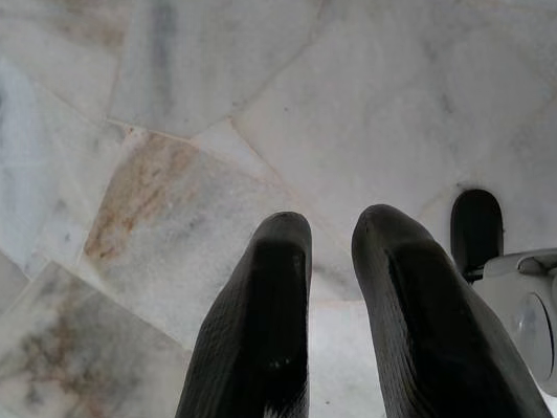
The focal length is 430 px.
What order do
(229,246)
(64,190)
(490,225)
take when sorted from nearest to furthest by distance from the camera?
1. (490,225)
2. (229,246)
3. (64,190)

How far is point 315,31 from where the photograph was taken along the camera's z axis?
0.687 meters

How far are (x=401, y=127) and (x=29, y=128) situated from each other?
2.385 feet

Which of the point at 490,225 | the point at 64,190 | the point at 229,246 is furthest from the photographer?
the point at 64,190

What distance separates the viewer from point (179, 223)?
2.541 ft

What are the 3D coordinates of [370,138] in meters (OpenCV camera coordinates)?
(0.146, -0.113, 0.669)

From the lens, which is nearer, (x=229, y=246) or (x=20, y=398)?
(x=229, y=246)

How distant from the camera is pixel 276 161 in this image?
715 millimetres

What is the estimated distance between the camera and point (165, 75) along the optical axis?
0.772 metres

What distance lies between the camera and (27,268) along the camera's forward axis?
88.5 centimetres

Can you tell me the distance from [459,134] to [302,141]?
0.247 metres

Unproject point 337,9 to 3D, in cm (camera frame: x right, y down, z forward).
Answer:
(9.6, -32.5, 67.6)

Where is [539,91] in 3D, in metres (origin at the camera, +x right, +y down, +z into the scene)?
(0.387, -0.174, 0.601)

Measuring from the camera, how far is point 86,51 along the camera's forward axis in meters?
0.828

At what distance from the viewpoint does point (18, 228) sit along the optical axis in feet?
2.915

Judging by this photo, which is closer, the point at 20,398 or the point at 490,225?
the point at 490,225

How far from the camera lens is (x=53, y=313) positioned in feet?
2.857

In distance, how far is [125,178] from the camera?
80.5 centimetres

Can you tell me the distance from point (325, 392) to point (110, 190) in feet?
1.744

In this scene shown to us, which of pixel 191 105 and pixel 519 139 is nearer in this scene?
pixel 519 139

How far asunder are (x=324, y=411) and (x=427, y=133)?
1.595 feet

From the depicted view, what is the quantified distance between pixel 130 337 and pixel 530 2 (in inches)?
34.71

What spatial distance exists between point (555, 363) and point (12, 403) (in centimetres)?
101.6
